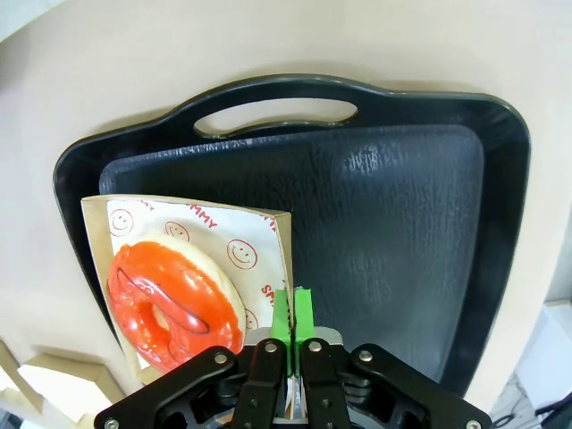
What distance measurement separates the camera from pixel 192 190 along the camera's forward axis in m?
0.188

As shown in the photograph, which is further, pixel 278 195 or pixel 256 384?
pixel 278 195

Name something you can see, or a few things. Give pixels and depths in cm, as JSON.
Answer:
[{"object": "red donut", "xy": [174, 305], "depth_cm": 14.4}, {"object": "black tray", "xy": [393, 232], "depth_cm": 19.5}]

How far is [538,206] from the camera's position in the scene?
18.9 centimetres

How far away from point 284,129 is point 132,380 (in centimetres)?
29.1

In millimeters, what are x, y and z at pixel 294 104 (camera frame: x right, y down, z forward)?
(2, -62, 164)

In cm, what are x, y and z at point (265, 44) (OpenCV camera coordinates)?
(-1.3, -9.5, 15.6)

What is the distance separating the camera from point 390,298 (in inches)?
8.51

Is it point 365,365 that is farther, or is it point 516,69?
point 516,69

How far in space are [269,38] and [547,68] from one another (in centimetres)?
18.1

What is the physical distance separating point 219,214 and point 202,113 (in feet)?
0.162

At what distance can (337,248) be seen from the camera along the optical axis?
0.200m

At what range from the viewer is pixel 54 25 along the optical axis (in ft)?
0.475

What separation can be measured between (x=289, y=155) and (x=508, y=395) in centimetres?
252.5

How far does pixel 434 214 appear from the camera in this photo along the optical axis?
0.189 meters

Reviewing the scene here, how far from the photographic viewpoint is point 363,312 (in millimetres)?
221

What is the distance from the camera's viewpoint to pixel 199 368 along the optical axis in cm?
9.1

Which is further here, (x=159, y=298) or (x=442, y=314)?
(x=442, y=314)
